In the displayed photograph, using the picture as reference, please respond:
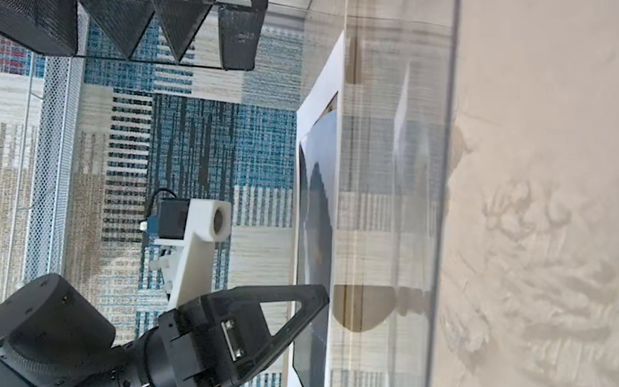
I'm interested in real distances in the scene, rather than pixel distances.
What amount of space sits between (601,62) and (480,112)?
7.0 centimetres

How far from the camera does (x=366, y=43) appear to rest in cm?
38.6

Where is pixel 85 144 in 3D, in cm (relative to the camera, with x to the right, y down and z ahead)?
(-35.8, -7.8, 89.1)

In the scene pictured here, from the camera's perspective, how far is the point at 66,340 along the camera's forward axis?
15.28 inches

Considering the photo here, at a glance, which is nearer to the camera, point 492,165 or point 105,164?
point 492,165

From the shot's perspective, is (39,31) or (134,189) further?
(134,189)

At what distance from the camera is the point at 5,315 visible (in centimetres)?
39.0

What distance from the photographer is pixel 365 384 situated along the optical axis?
1.099 feet

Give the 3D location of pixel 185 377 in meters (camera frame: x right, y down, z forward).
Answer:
(-0.080, 0.118, 0.353)

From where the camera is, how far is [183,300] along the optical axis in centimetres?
38.7

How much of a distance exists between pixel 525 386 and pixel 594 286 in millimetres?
49

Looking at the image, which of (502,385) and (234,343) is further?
(234,343)

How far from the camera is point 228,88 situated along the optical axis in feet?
3.034

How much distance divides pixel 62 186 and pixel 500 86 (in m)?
0.824

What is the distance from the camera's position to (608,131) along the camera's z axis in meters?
0.115

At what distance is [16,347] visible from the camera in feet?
1.224

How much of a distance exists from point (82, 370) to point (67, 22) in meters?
0.510

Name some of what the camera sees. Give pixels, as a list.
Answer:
- clear pane [401,98]
